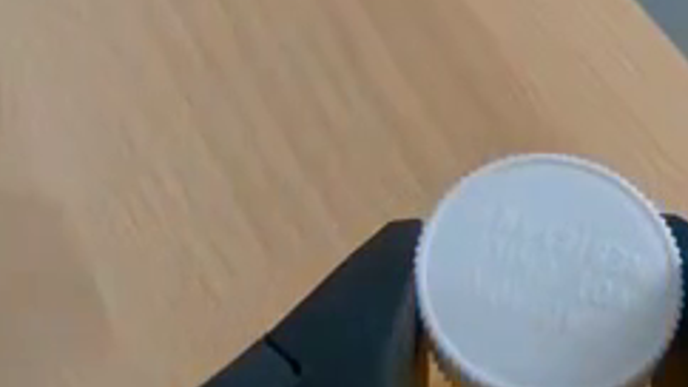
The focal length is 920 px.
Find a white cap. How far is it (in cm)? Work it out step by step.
Location: (544, 297)
Endpoints: (416, 290), (683, 290)
Apparent span = 683 - 416 = 267 px
Physical span ~ 2.6 cm
Distance from the camera = focal length * physical span / apparent span = 920 * 2.6 / 267 = 9.0 cm
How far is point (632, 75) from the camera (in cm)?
18.2
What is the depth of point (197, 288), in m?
0.15
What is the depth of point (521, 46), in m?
0.18
